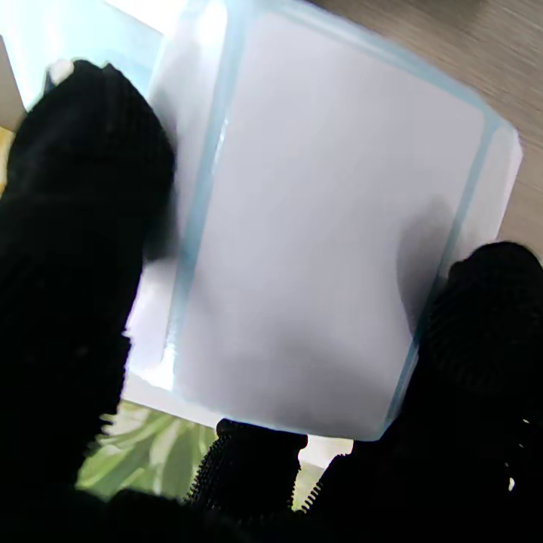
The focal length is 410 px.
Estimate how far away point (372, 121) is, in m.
0.080
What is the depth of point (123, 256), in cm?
6.8
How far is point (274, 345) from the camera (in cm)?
8.8
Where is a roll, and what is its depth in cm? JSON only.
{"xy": [321, 249], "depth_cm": 8.4}
